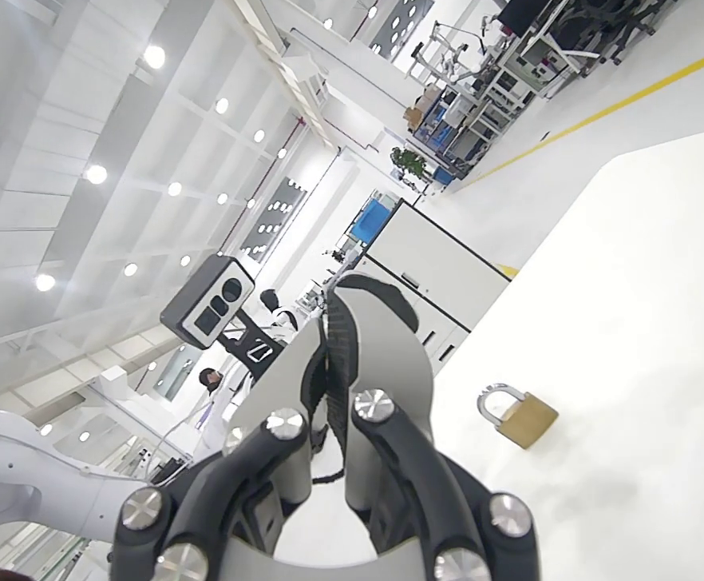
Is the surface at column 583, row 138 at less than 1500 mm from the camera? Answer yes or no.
No
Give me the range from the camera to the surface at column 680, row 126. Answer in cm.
192.4
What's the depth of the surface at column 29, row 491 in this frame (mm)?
450
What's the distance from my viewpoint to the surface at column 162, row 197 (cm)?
459.9
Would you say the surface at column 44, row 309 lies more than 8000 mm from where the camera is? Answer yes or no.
No
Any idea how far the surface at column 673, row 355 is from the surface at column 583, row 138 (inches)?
139.1
